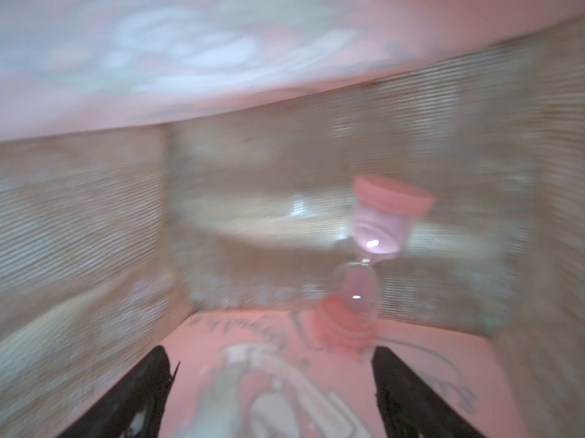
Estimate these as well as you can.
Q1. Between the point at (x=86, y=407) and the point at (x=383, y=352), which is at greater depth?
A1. the point at (x=86, y=407)

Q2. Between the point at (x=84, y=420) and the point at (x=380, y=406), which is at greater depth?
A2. the point at (x=380, y=406)

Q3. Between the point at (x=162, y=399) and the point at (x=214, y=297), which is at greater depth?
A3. the point at (x=214, y=297)

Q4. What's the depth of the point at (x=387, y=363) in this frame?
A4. about 8.6 cm

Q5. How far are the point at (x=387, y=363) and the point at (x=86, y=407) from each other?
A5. about 30.4 cm

